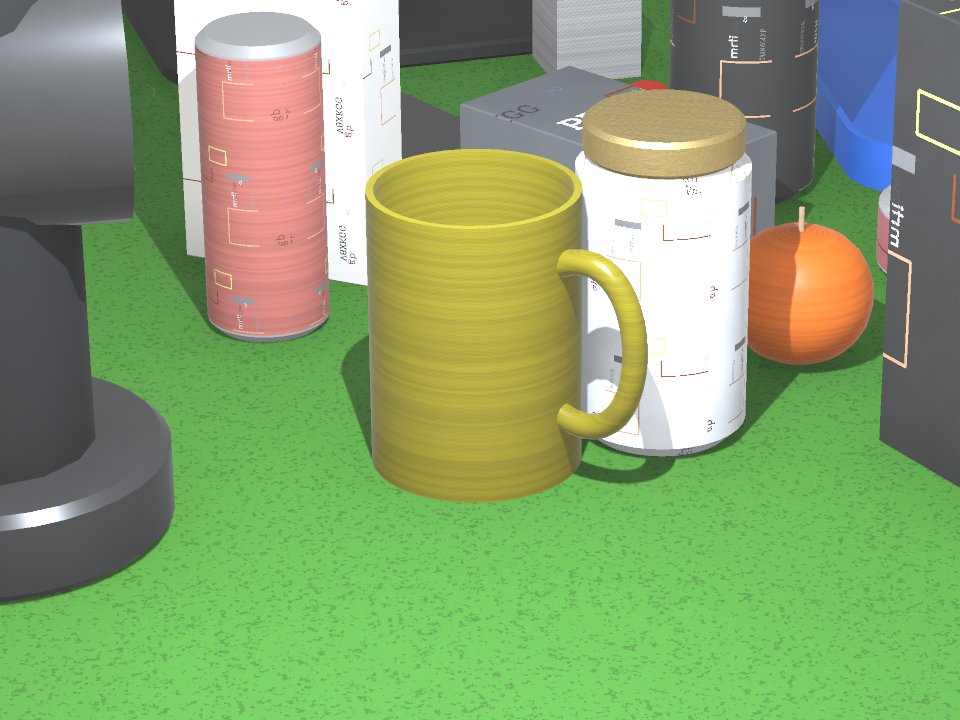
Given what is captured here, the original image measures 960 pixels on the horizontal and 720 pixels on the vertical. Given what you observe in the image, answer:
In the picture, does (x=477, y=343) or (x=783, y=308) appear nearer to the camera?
(x=477, y=343)

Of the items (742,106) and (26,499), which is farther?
(742,106)

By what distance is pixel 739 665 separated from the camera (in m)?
1.138

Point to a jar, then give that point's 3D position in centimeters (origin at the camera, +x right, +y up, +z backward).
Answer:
(673,260), at (7.4, 3.8, -124.7)

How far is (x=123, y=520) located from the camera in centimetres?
119.6

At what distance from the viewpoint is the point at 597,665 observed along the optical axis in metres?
1.139

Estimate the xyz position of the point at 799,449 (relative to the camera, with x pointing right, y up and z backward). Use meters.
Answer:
(0.128, -0.036, -1.293)

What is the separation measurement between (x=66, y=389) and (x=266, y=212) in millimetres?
193

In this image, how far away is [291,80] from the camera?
1.344 meters

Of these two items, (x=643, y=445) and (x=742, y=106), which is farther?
(x=742, y=106)

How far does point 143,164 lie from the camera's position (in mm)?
1587

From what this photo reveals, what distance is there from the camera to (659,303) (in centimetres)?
125.5

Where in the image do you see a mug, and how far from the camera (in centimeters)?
(485, 325), 122.3 centimeters

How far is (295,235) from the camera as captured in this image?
54.04 inches

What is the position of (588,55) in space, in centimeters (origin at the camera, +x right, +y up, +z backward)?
(5.6, 15.8, -168.4)

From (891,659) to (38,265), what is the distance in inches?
13.22

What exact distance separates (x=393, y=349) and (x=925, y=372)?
0.682 ft

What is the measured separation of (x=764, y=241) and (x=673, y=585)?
211 millimetres

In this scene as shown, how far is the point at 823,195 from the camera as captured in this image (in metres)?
1.541
